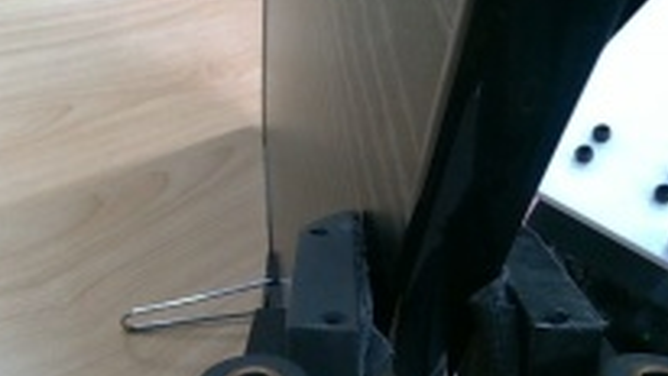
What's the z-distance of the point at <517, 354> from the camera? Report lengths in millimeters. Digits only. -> 82
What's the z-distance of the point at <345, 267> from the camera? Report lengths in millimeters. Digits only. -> 95
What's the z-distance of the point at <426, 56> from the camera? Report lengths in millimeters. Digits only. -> 80
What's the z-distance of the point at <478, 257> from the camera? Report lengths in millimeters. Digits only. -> 86
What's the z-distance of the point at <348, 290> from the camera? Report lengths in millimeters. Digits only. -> 88
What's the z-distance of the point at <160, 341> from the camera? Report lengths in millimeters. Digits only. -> 319
